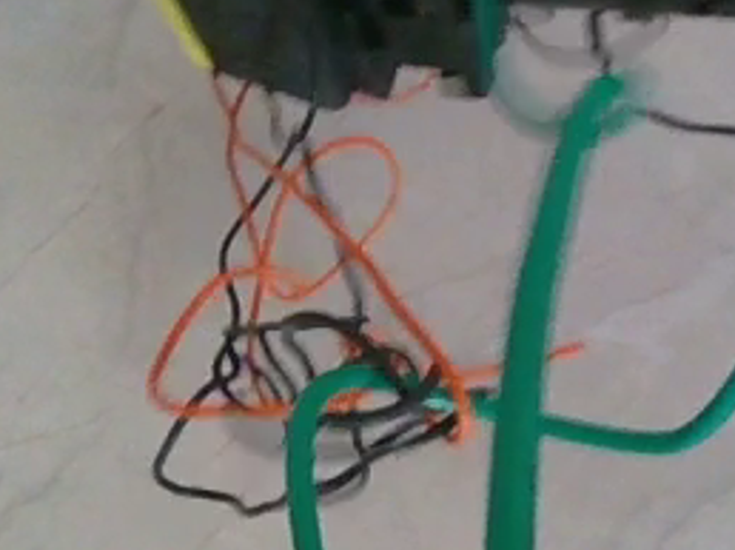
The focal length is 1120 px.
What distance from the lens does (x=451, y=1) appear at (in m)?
0.250

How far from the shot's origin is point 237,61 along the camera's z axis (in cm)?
28.6

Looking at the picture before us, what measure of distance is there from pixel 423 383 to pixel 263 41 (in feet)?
0.472

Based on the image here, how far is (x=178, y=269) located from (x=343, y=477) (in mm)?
87

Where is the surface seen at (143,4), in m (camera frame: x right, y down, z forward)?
(-0.077, -0.095, 0.401)

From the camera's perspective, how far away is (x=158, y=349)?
1.200ft

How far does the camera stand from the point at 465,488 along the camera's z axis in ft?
1.255

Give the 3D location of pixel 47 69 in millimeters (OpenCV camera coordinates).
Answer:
(-105, -68, 383)

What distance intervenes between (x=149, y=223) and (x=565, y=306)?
15.4 centimetres

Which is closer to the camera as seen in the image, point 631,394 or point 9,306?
point 9,306

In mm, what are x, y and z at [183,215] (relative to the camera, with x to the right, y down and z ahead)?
(-60, -20, 382)

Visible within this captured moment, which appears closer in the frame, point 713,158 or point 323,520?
point 323,520

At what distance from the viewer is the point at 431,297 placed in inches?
15.80

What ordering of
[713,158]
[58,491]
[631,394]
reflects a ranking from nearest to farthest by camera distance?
[58,491] → [631,394] → [713,158]

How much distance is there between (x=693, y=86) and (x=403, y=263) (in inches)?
6.52

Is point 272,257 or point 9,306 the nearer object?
point 9,306

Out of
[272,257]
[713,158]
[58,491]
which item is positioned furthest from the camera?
[713,158]

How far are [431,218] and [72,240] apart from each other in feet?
0.410

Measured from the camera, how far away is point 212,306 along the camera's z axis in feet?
1.230

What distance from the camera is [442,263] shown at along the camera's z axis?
407 millimetres

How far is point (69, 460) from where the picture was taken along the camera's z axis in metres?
0.347

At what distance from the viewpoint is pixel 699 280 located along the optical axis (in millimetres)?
442

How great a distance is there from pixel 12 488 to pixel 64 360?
41mm
